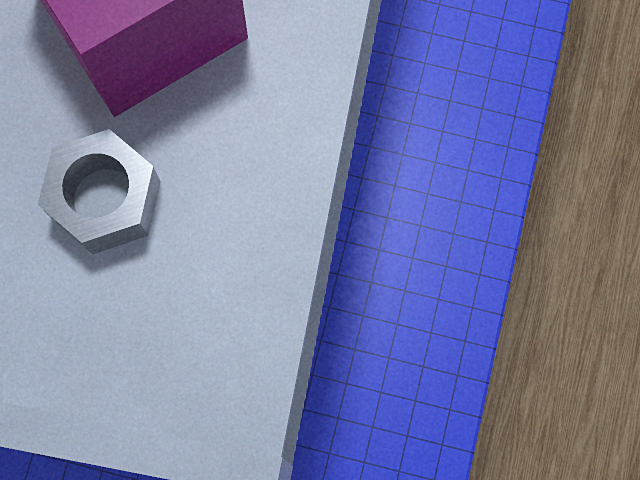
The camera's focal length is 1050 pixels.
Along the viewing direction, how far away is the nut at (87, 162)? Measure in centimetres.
About 39.9 centimeters
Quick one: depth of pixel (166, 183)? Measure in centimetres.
About 41.1 centimeters
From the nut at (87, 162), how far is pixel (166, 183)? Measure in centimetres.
About 3.1 centimeters
